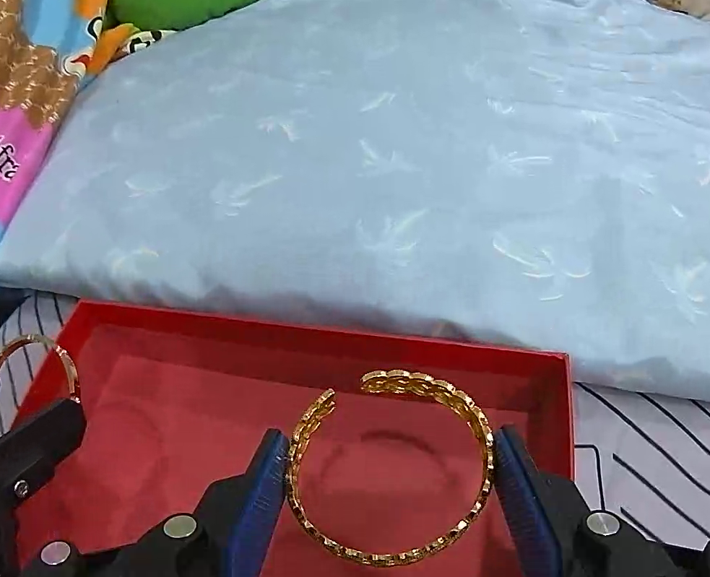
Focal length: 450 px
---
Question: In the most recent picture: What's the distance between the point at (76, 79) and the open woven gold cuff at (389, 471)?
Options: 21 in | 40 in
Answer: 21 in

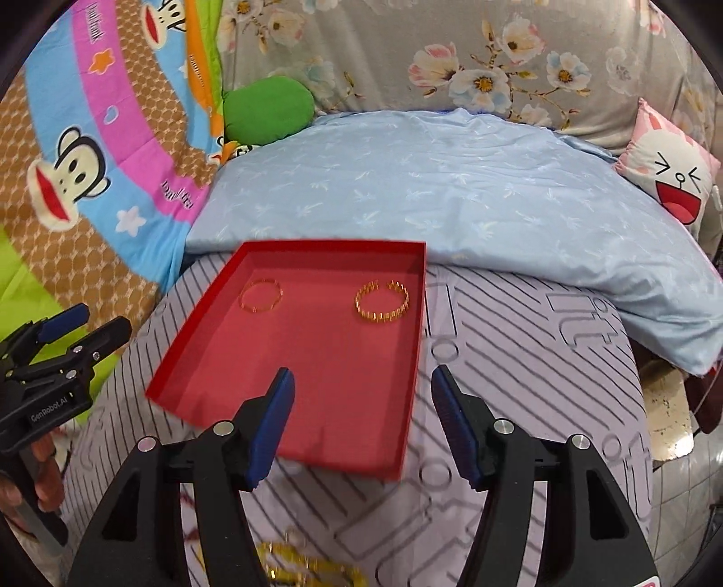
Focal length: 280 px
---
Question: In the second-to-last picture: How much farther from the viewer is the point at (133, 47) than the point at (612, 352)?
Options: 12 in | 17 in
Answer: 17 in

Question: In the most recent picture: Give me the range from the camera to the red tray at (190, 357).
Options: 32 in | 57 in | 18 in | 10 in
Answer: 10 in

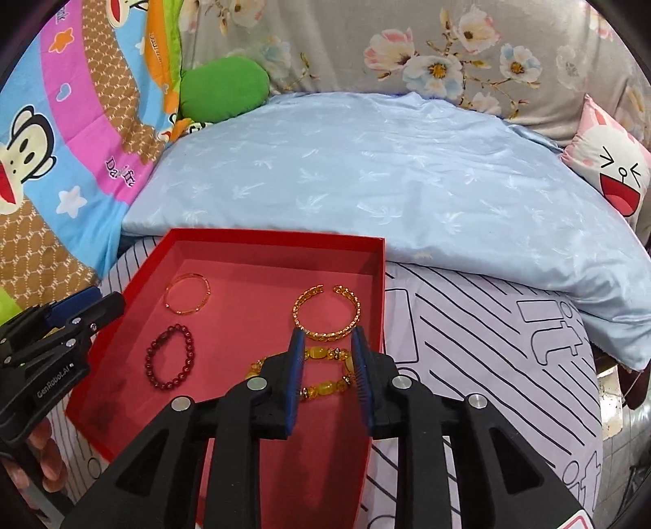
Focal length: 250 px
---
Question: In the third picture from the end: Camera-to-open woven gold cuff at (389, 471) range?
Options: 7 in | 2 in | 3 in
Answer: 7 in

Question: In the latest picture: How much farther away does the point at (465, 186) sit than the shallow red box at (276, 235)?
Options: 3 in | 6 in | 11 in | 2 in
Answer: 3 in

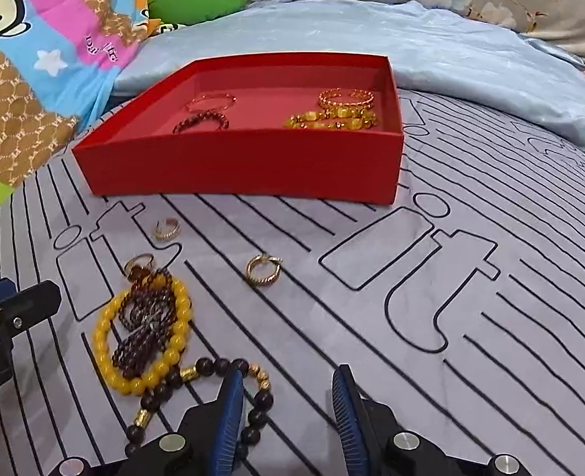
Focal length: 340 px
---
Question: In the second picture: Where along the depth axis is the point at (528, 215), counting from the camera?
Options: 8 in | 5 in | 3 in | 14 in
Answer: 14 in

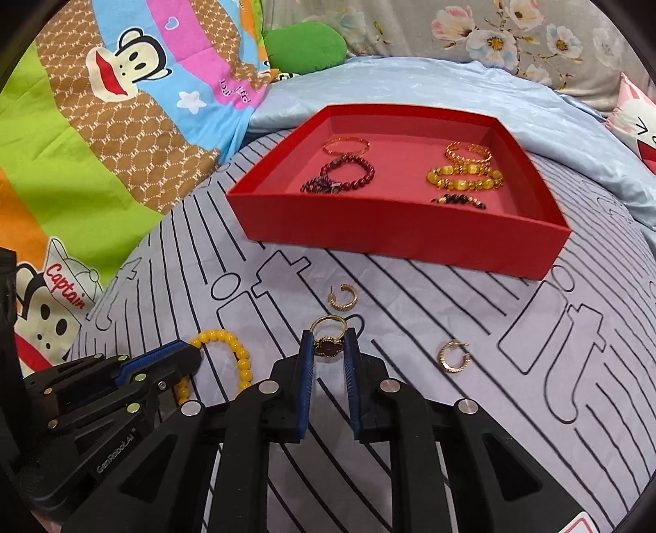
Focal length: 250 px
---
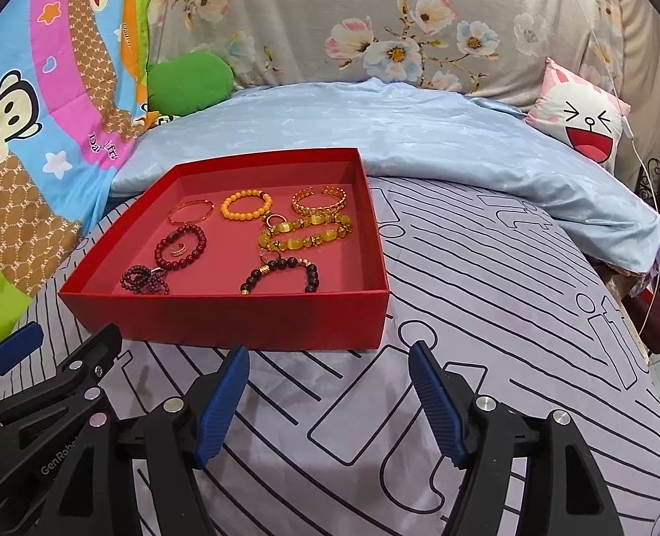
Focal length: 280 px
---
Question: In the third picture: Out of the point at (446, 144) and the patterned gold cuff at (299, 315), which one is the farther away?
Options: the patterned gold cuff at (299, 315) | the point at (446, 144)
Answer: the point at (446, 144)

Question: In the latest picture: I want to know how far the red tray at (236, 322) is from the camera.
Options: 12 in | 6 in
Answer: 6 in

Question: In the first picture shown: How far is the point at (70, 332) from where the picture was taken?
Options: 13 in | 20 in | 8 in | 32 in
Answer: 8 in

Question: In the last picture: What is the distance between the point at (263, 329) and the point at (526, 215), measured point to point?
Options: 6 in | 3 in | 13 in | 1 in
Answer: 13 in

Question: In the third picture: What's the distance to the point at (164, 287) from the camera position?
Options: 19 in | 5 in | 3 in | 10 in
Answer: 10 in

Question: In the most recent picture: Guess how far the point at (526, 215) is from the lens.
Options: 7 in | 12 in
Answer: 12 in

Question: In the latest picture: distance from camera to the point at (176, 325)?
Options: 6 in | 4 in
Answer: 6 in

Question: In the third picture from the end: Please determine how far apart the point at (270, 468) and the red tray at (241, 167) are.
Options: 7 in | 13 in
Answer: 7 in

